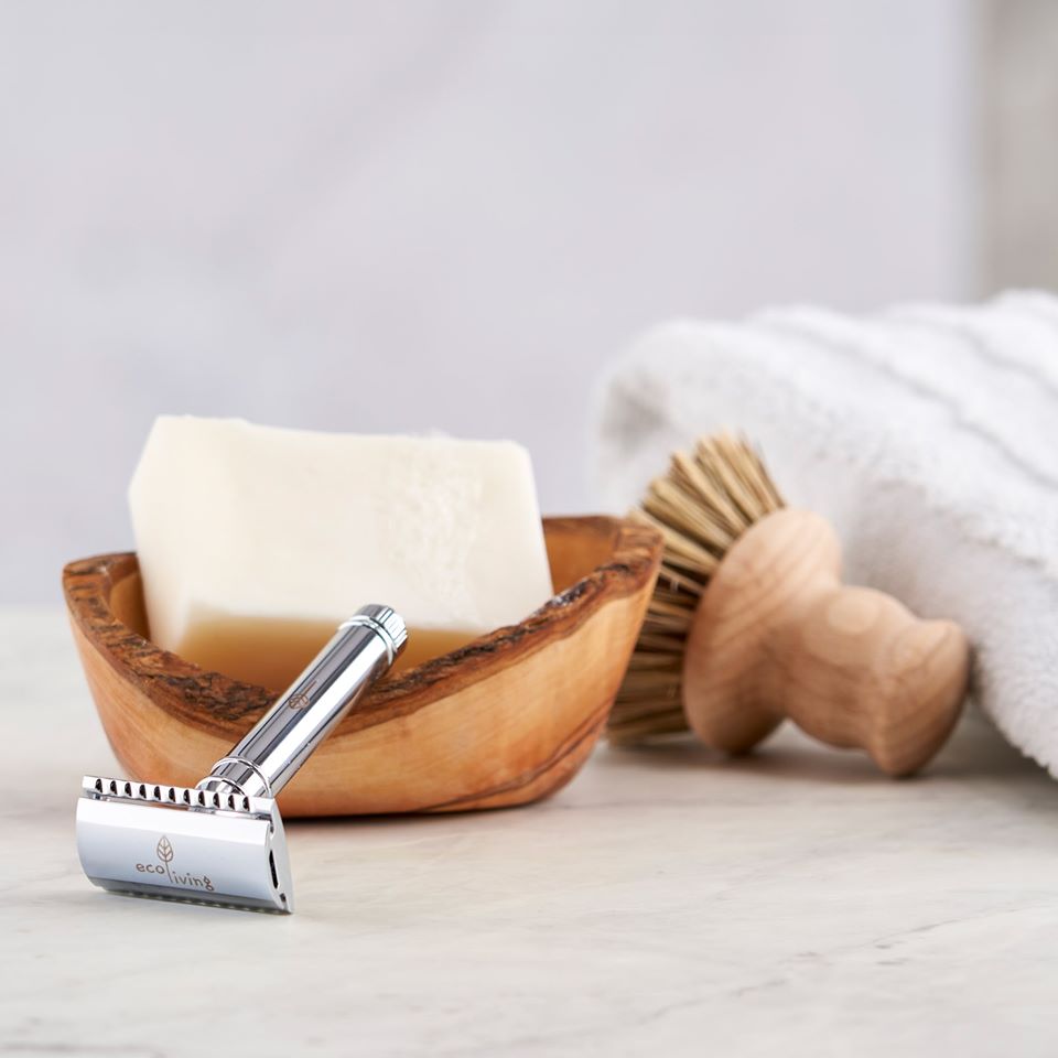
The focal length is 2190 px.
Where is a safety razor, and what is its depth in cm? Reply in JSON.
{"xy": [233, 794], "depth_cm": 38.6}
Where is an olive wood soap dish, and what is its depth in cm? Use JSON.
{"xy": [411, 715], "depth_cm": 43.6}
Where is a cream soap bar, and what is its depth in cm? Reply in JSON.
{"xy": [327, 541], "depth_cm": 46.0}
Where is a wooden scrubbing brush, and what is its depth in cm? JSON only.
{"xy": [778, 626], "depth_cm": 51.5}
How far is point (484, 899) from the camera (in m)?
0.402
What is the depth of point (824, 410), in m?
0.589
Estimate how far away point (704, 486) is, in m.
0.527
